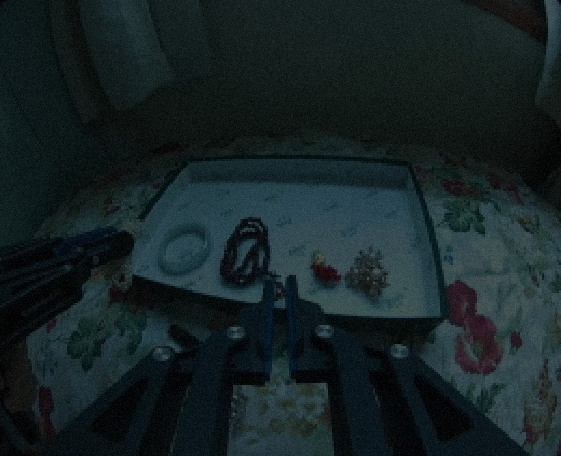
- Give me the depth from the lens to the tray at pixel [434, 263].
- The camera is 17.7 centimeters from the tray at pixel [434, 263].
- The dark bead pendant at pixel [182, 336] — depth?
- The dark bead pendant at pixel [182, 336] sits about 18.2 centimeters away.
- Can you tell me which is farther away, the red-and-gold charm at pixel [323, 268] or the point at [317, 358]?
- That would be the red-and-gold charm at pixel [323, 268].
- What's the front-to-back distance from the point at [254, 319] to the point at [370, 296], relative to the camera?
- By about 10.8 centimeters.
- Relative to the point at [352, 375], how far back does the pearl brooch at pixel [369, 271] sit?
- About 14.2 centimeters.
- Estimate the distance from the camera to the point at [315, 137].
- 41.8 centimeters or so.
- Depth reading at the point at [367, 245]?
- 23.4 centimeters from the camera.
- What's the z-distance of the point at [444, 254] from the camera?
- Maybe 21.2 centimeters.
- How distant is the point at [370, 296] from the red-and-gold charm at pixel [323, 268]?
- Around 5.0 centimeters.
